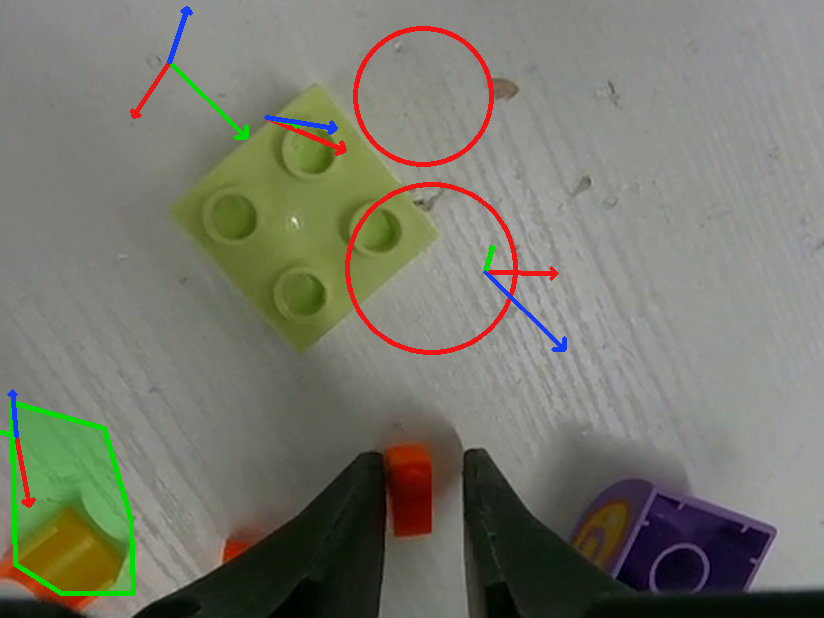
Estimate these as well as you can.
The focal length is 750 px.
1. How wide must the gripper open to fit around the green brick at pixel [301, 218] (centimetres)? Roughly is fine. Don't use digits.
Three centimetres.
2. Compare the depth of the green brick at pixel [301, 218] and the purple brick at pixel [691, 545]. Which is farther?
The purple brick.
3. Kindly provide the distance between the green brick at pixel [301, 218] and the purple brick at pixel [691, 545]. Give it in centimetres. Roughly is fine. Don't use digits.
Ten centimetres.
